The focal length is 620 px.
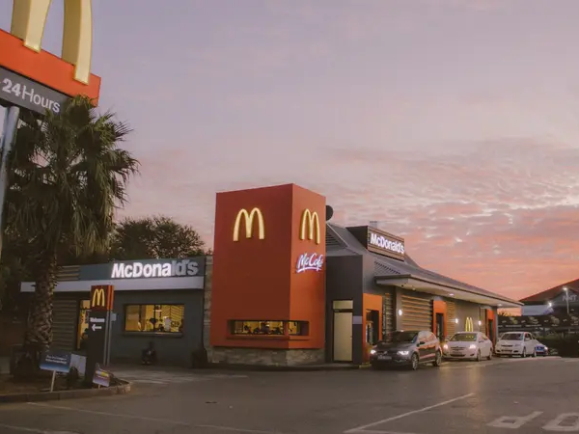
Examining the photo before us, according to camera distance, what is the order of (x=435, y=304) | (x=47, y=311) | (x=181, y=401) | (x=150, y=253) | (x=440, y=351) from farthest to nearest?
(x=150, y=253), (x=435, y=304), (x=440, y=351), (x=47, y=311), (x=181, y=401)

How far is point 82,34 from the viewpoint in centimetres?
1830

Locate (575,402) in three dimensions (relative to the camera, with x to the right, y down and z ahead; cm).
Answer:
(594, 386, 1288)

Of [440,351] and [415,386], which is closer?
[415,386]

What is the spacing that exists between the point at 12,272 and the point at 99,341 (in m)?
22.6

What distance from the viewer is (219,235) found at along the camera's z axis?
2732 centimetres

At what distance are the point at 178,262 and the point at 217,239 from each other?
2711 mm

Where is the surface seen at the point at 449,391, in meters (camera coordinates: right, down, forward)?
(3.93, 4.28, 15.24)

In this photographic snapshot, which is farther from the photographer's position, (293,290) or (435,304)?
(435,304)

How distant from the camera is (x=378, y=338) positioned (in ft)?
93.7

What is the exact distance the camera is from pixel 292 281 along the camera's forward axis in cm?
2523

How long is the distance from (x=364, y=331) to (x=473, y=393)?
496 inches

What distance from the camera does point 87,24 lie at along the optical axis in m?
18.5

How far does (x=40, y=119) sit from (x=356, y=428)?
12.8 m

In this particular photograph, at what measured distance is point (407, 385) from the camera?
56.3 feet

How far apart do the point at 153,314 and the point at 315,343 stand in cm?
822

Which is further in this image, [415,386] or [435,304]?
[435,304]

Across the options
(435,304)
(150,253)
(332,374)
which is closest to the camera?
(332,374)

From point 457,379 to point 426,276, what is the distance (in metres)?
14.1

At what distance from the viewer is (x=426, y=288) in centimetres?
3235

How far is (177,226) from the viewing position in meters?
69.2

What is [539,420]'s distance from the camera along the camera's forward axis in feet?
33.6

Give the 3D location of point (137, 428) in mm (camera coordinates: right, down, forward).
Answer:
(-2302, 3209, 9387)
